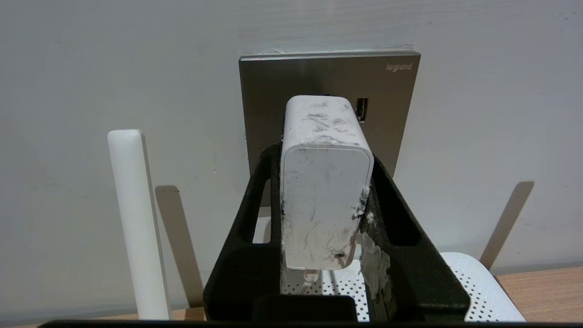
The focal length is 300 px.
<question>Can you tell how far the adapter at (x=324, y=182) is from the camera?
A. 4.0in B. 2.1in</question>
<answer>A. 4.0in</answer>
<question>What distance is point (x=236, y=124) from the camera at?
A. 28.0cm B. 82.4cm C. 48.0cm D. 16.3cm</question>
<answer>D. 16.3cm</answer>
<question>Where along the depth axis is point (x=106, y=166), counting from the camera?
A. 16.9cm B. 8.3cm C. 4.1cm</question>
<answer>A. 16.9cm</answer>
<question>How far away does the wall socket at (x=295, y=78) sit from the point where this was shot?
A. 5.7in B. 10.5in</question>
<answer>A. 5.7in</answer>
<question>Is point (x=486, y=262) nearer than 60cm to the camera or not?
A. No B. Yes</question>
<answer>B. Yes</answer>
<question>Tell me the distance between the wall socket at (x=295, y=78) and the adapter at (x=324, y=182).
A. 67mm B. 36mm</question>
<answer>A. 67mm</answer>
